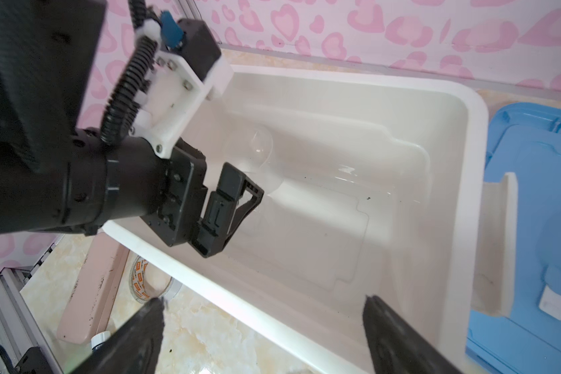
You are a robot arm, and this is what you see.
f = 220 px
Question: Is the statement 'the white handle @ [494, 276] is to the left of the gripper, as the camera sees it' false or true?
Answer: false

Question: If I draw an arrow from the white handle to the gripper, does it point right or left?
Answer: left

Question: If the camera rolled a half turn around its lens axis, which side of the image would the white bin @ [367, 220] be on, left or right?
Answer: left

